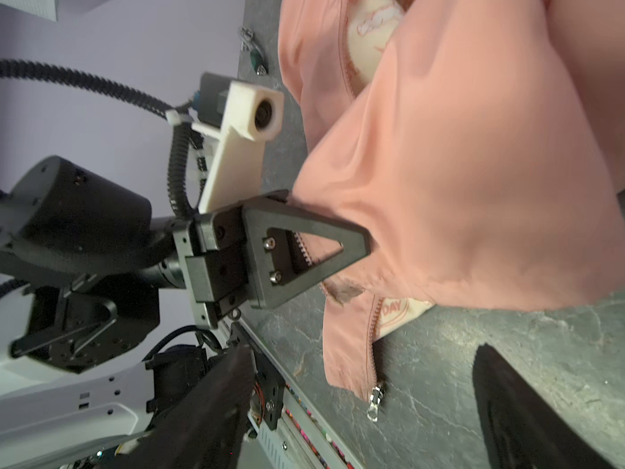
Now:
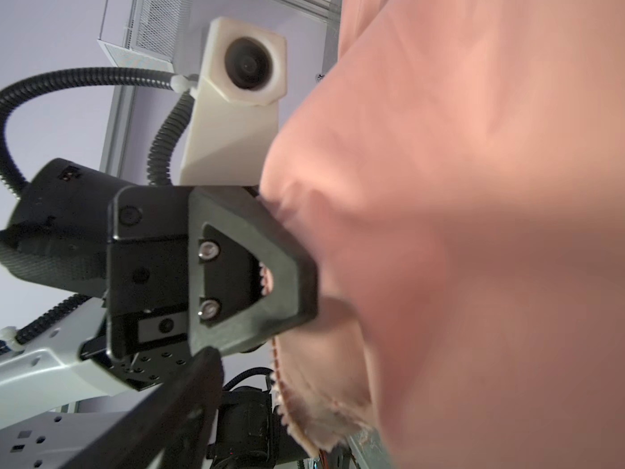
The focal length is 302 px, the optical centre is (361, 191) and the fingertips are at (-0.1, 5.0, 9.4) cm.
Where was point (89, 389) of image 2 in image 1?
[22, 381]
